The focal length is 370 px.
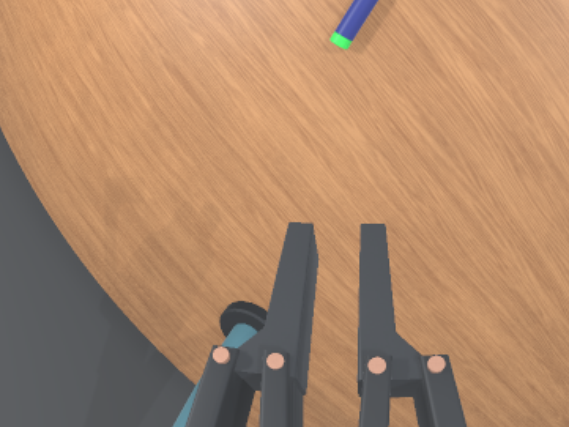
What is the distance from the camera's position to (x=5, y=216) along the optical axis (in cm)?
56.5

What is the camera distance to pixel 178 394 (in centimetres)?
63.5

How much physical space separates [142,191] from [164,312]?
0.709 ft

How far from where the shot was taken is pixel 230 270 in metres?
0.492

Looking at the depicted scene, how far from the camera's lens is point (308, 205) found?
0.406 m

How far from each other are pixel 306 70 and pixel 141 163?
26.4 cm

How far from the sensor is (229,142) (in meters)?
0.411

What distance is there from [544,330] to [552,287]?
6.7 centimetres

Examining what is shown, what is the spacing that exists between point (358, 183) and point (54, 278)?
0.562 m

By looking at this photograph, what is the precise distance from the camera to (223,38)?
0.364 meters

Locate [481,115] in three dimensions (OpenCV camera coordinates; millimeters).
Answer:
(178, -88, 297)

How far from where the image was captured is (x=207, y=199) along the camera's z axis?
17.99 inches

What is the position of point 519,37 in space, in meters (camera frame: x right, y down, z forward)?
(0.201, -0.155, 0.254)

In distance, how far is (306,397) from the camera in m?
0.562

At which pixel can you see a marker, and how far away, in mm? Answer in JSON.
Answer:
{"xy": [363, 5], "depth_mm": 282}
